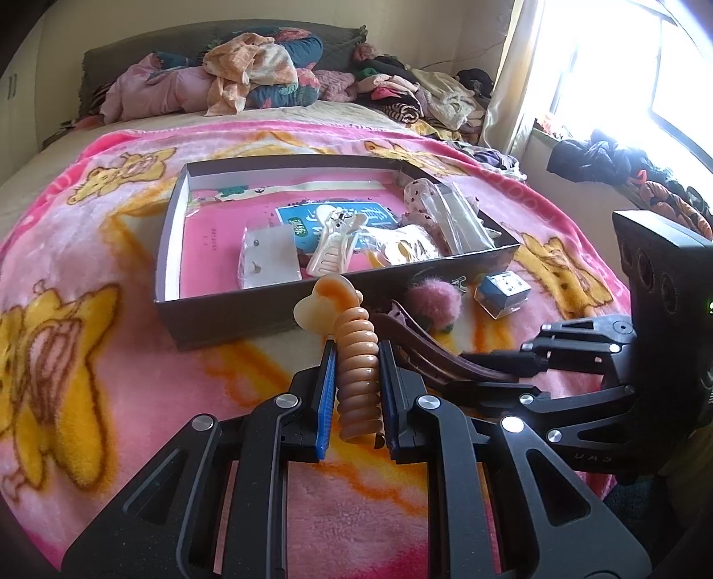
Q1. Give the depth of the heart charm at (318, 315) relative to the camera. (Unit: cm)
A1. Somewhere near 12.5 cm.

Q2. Give the depth of the shallow dark-grey cardboard box at (250, 307) relative to the camera. (Unit: cm)
A2. Somewhere near 13.5 cm.

Q3. Give the depth of the point at (413, 330) relative to the camera. (Unit: cm)
A3. Somewhere near 14.7 cm.

